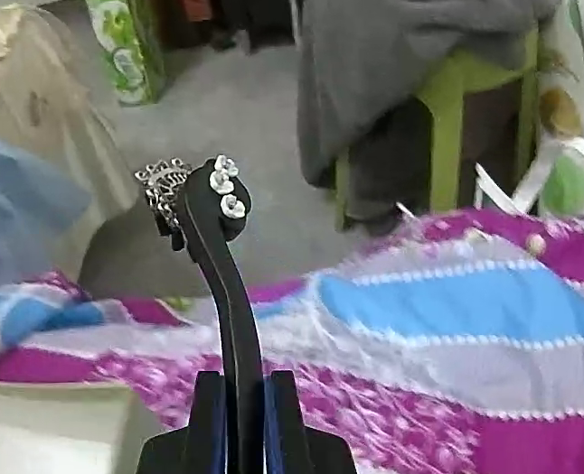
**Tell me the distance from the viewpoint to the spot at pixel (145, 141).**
1377 millimetres

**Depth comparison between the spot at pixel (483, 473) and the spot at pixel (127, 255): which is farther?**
the spot at pixel (127, 255)

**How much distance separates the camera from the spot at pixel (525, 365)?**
371 millimetres

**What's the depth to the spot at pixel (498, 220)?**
446 millimetres

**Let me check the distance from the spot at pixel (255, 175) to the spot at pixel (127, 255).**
338 millimetres

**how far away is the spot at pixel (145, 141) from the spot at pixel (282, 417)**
1360 millimetres

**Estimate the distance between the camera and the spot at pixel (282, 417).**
100 millimetres

